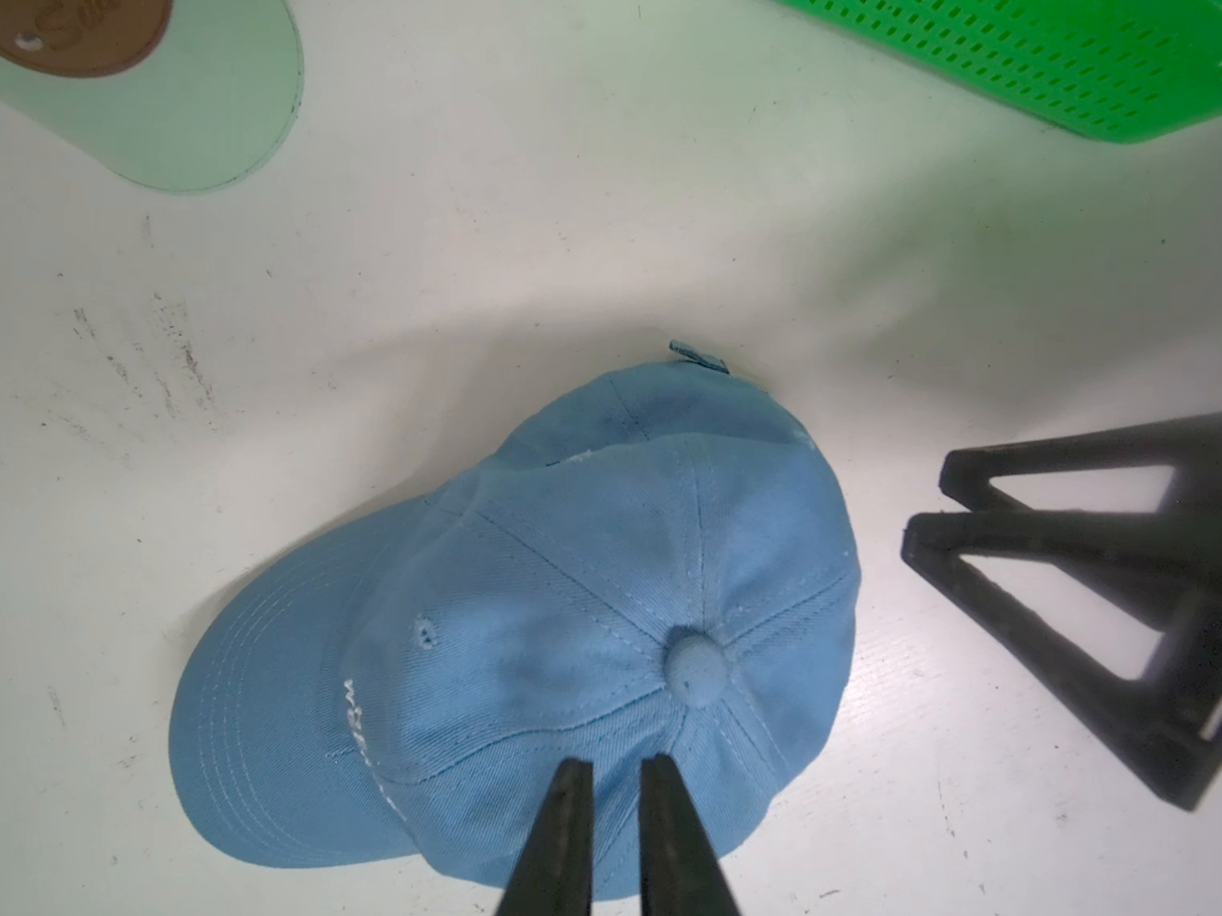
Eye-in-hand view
Q: Any top button in view?
A: Yes
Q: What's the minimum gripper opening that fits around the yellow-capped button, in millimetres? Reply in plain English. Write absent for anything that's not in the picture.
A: absent
